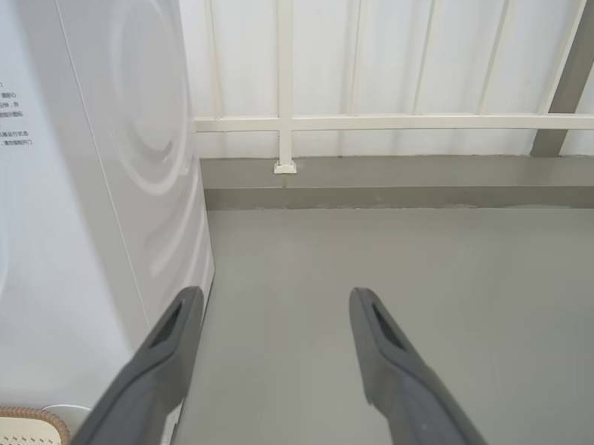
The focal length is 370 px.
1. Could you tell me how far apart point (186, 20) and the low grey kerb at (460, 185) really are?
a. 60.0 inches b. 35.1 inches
b
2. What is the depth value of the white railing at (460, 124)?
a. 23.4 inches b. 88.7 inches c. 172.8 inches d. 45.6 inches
d
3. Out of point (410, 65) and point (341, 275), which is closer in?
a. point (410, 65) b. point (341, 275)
b
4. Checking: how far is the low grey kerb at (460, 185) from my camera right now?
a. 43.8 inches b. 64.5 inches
a
